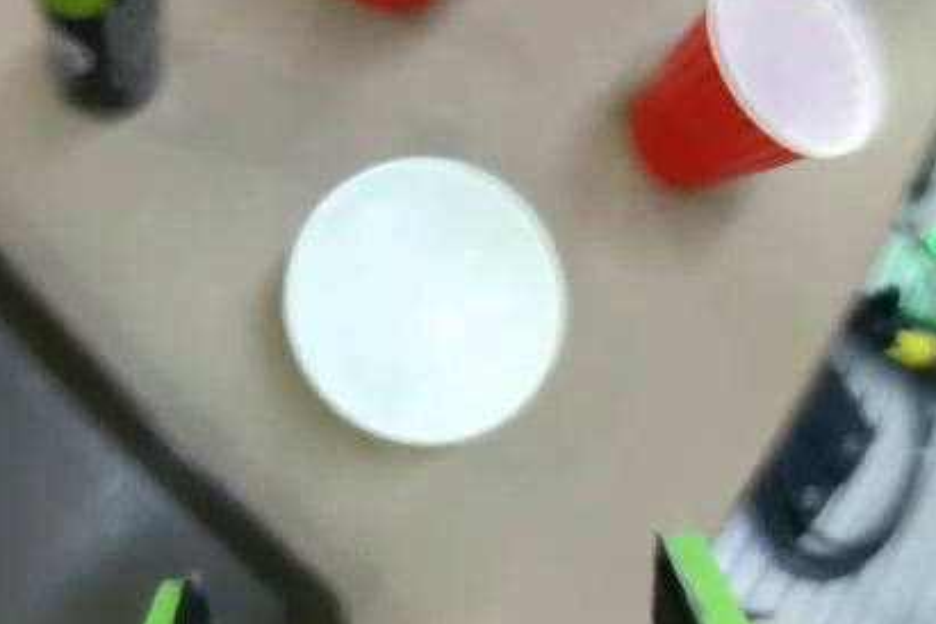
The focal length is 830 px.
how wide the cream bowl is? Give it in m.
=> 0.128m, roughly.
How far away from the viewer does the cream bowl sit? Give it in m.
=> 0.356m.
